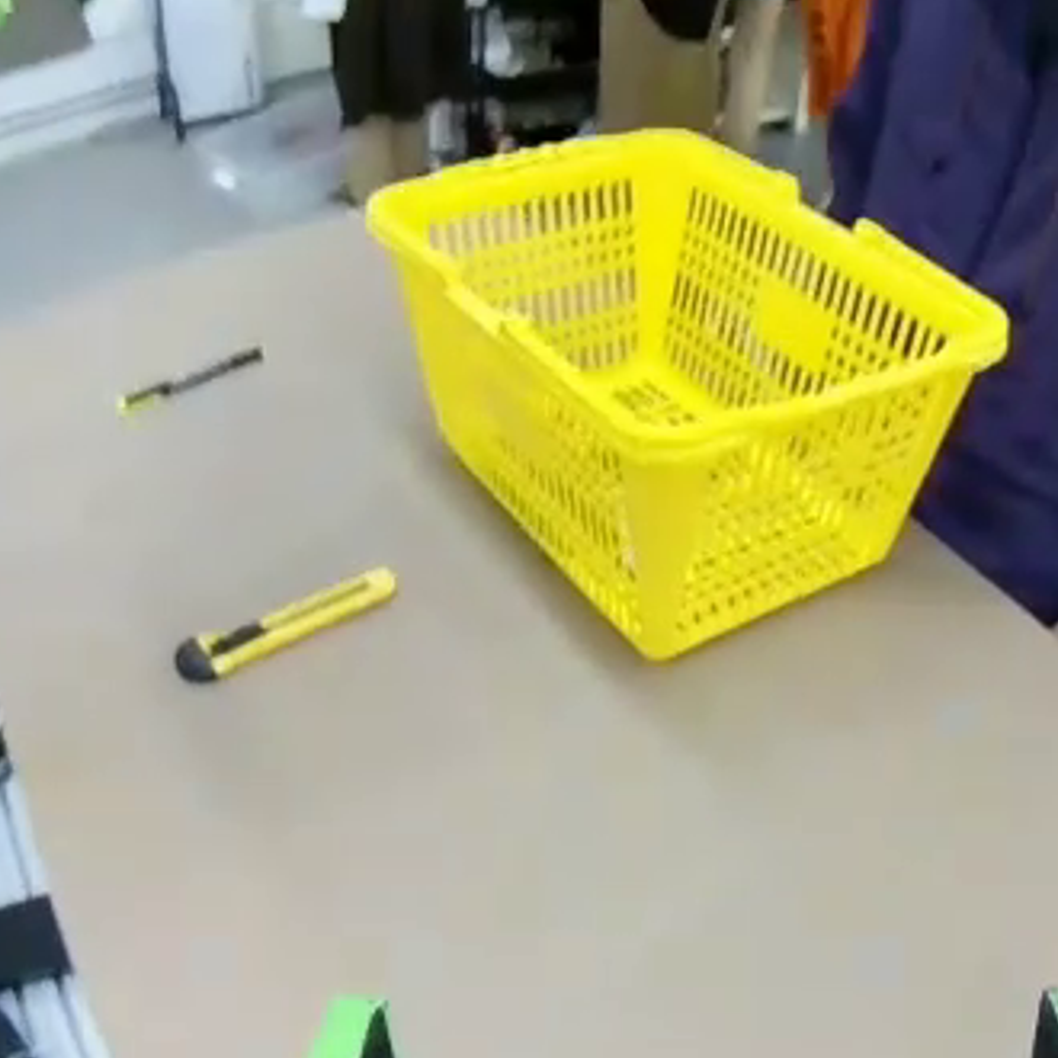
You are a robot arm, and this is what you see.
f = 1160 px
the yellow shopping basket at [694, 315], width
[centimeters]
38.2 centimeters, roughly.
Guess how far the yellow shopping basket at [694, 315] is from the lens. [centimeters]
Its depth is about 84.4 centimeters.
